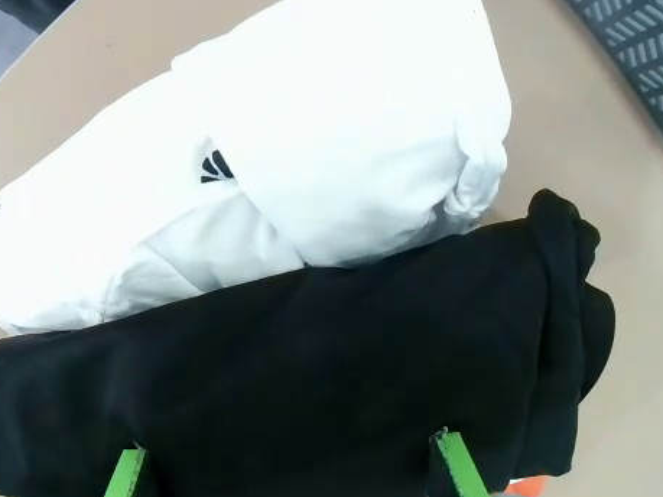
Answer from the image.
(1) What's the depth of pixel (230, 54) in this frame in inches? Return JSON.
Solution: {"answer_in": 5.4}
(2) depth of pixel (252, 80)
Use inches. Return JSON.
Solution: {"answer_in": 5.3}
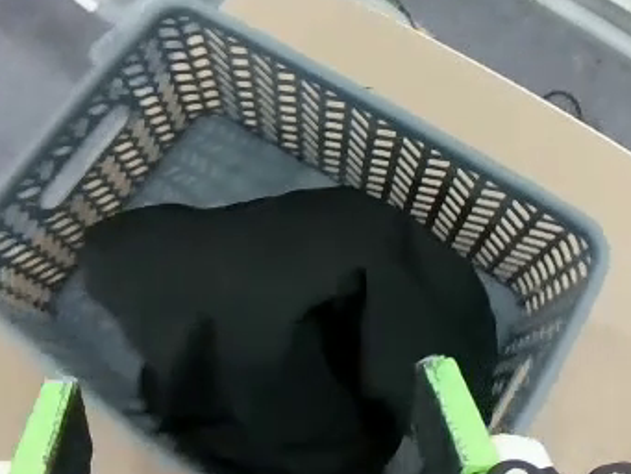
(3) What's the depth of pixel (469, 47) in this frame in inches? Return JSON.
Solution: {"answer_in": 60.9}
(4) depth of pixel (308, 65)
Use inches. Return JSON.
Solution: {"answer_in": 14.6}
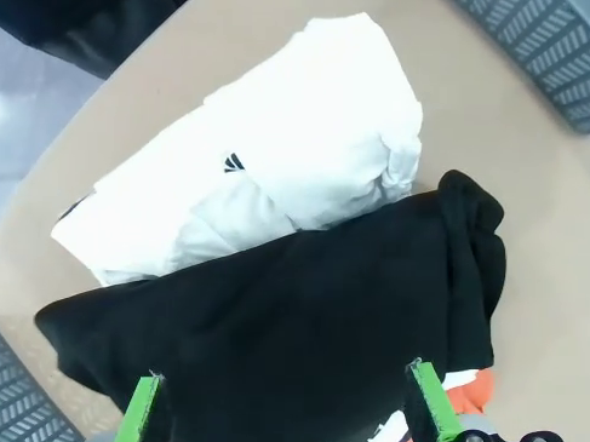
(5) What's the depth of pixel (59, 95) in this frame in inches? Return JSON.
Solution: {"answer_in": 50.8}
(6) depth of pixel (349, 392)
Use inches. Return JSON.
Solution: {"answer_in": 7.5}
